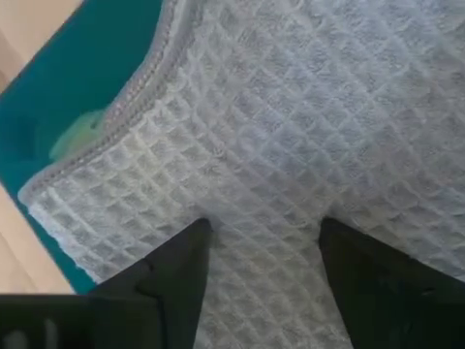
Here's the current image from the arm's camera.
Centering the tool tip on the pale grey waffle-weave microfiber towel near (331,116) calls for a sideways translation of 1.7 centimetres right.
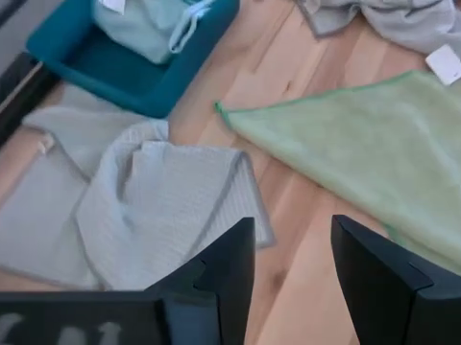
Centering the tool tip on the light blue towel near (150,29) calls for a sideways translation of 17.2 centimetres left.
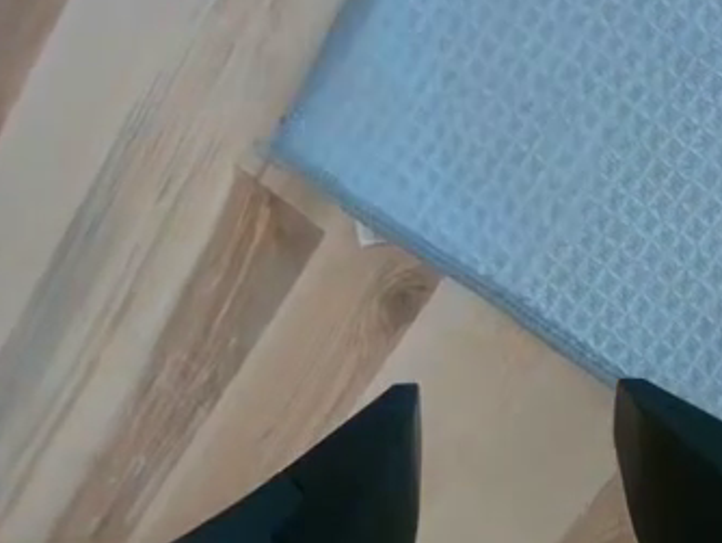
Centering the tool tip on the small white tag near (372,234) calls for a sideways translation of 3.7 centimetres left.
